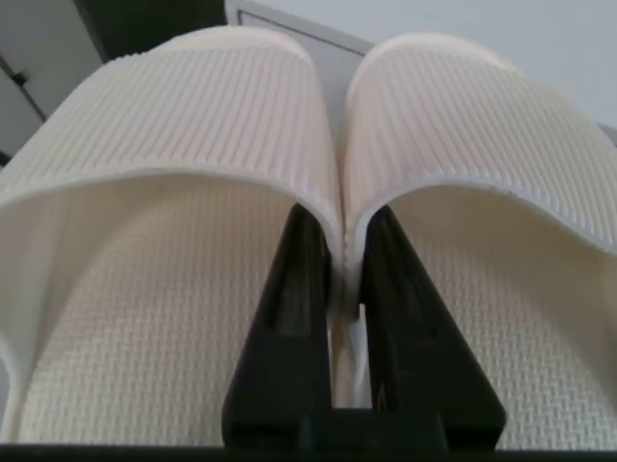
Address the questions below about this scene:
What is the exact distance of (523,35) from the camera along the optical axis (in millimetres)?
340

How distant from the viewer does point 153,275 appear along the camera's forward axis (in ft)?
0.519

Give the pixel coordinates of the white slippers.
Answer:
(158,193)

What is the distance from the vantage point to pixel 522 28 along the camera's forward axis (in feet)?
1.133

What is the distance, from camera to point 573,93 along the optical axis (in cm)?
30.2

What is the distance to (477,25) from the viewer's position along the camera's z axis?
34.6 centimetres

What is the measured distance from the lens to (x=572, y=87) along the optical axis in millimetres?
304
